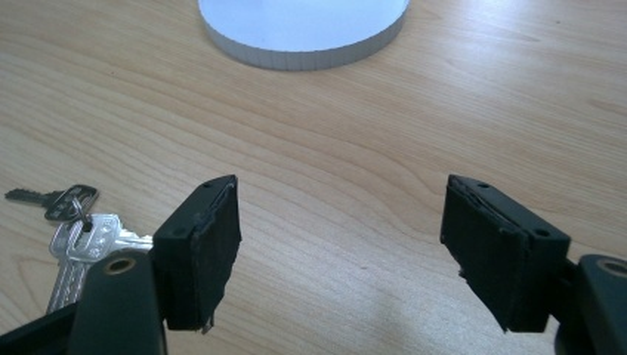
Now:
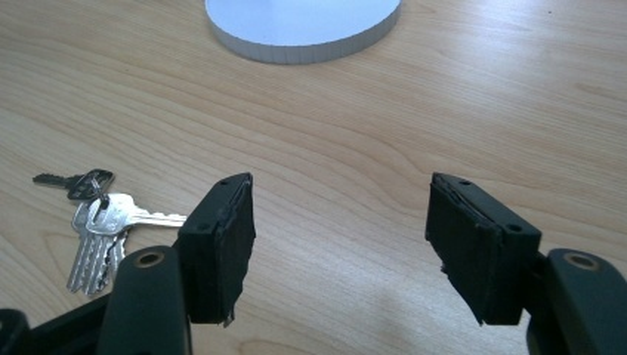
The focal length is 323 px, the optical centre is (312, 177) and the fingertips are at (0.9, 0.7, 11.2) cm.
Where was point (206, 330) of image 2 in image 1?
out of view
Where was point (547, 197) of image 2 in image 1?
[566, 222]
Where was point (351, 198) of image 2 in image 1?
[360, 222]
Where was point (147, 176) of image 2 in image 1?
[135, 193]
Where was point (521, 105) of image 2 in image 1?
[533, 121]
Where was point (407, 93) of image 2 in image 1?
[415, 106]
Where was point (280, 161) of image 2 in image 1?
[281, 179]
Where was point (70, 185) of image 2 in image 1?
[48, 203]
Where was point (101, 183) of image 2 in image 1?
[83, 201]
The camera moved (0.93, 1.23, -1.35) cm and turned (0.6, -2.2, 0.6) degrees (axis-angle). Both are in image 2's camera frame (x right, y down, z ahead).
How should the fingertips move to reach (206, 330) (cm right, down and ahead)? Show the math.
In image 1: out of view, so can't triangulate
Estimated depth ≈ 14.3 cm
Right of the camera ≈ -4.8 cm
Down from the camera ≈ 6.9 cm
Offset = (right, down, depth) − fingertips = (-4.8, 6.9, 14.3) − (0.9, 0.7, 11.2) = (-5.7, 6.2, 3.1) cm
Between the fingers? no
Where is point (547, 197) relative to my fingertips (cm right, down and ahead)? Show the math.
In image 1: (566, 222)
Lens distortion: small
Corrected for the turn = (566, 222) rotated by (-0.6, 2.2, -0.6) degrees = (588, 224)
Disparity in x = 588 − 547 = 41 px
Pixels from centre = 588 − 312 = 276 px
Depth = (focal length × move right − pixels from centre × move ahead) / disparity = (323 × 0.93 − 276 × (-1.35)) / 41 = (300.39 − (-372.6)) / 41 = 672.99 / 41 = 16.4 cm
Right of the camera ≈ 12.1 cm
Down from the camera ≈ 1.0 cm
Offset = (right, down, depth) − fingertips = (12.1, 1.0, 16.4) − (0.9, 0.7, 11.2) = (11.2, 0.3, 5.2) cm
Between the fingers? no
